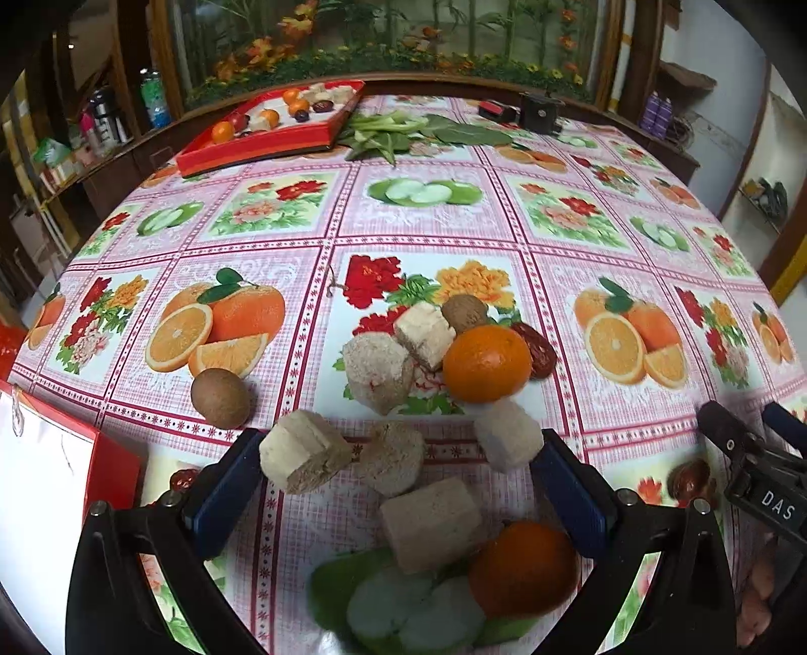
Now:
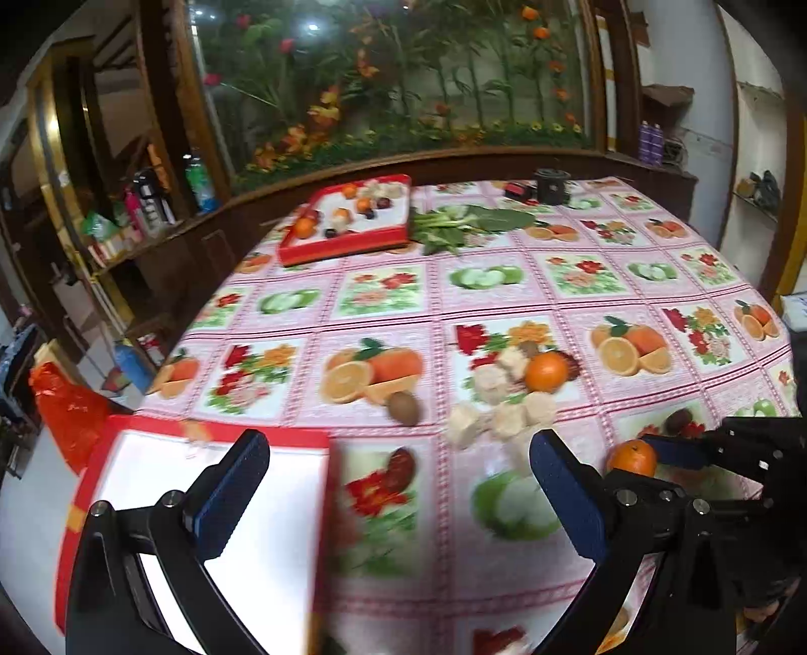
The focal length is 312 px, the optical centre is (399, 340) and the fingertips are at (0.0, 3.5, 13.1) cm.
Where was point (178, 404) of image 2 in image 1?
[36, 357]
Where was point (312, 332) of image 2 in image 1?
[172, 258]
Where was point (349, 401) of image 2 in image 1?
[172, 369]
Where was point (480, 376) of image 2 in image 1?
[359, 355]
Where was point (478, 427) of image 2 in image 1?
[328, 463]
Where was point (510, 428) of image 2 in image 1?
[388, 477]
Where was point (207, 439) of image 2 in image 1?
[42, 409]
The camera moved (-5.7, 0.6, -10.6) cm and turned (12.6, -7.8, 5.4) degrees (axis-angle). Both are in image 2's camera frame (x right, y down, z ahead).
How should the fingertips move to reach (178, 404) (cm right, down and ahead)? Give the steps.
In image 1: (36, 357)
Lens distortion: too large to triangulate
Depth by eye: about 25.5 cm
Right of the camera: about -22.6 cm
Down from the camera: about 6.5 cm
Offset = (right, down, depth) - fingertips = (-22.6, 6.5, 25.5) - (0.0, 3.5, 13.1) = (-22.6, 3.0, 12.4) cm
Between the fingers? no
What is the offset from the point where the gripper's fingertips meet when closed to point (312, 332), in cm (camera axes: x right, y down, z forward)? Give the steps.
In image 1: (172, 258)
Lens distortion: too large to triangulate
Depth by eye: about 31.6 cm
Right of the camera: about -9.1 cm
Down from the camera: about -0.9 cm
Offset = (right, down, depth) - fingertips = (-9.1, -0.9, 31.6) - (0.0, 3.5, 13.1) = (-9.1, -4.4, 18.5) cm
Between the fingers? no
